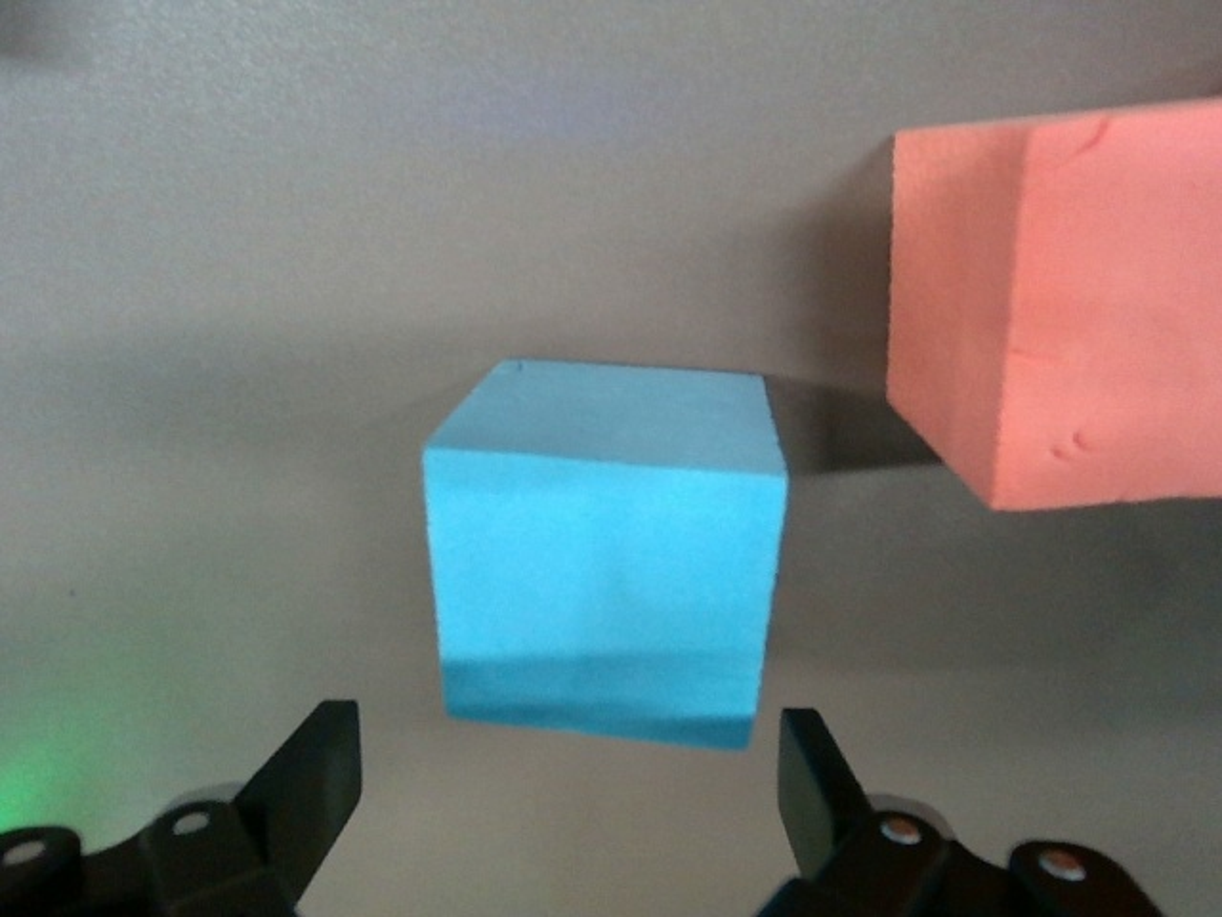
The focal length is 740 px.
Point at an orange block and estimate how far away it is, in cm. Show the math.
Position in the image: (1054, 358)
Edges: (1054, 117), (1054, 505)
Size in the image = 505 − 117 = 388 px
Physical size ≈ 5.9 cm
Depth = focal length × physical size ÷ size in the image = 740 × 5.9 ÷ 388 = 11.3 cm
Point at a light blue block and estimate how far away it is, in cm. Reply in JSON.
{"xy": [604, 501], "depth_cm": 12.3}
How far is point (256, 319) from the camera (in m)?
0.173
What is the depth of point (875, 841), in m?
0.103
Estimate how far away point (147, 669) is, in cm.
22.2
